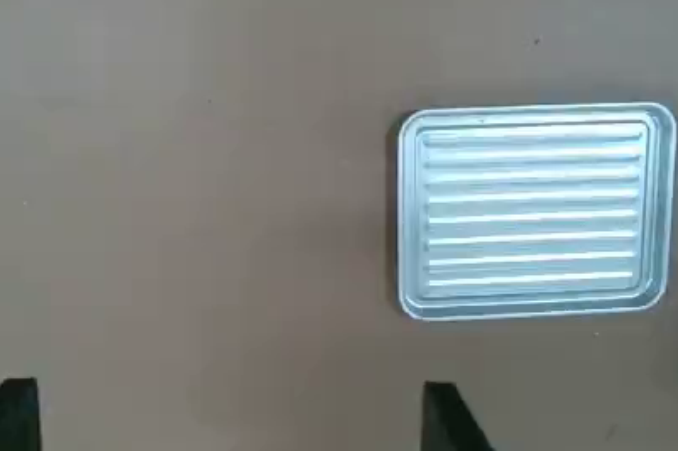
the silver tray seen at 535,208 est. width - 25.9 cm
sensor-to-silver tray seen at 535,208 distance - 61.2 cm
